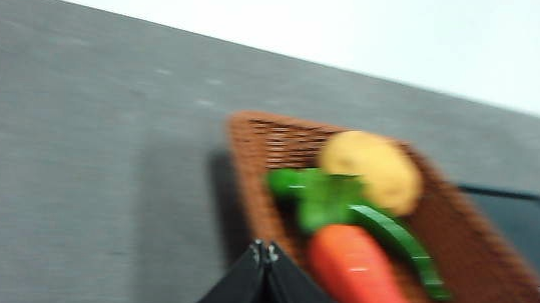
Only counting the approach direction, the carrot @ (363,275) is forward of the fingertip plane by 12.1 cm.
Only counting the approach direction, the brown wicker basket @ (483,256) is forward of the fingertip plane by 16.5 cm.
Only counting the approach direction, the slim green pepper @ (400,245) is forward of the fingertip plane by 18.8 cm.
Aligning the TCP with the brown wicker basket @ (483,256) requires a shift to the right.
The slim green pepper @ (400,245) lies to the gripper's right.
With respect to the gripper tips, the lateral displacement of the carrot @ (363,275) is 6.0 cm to the right.
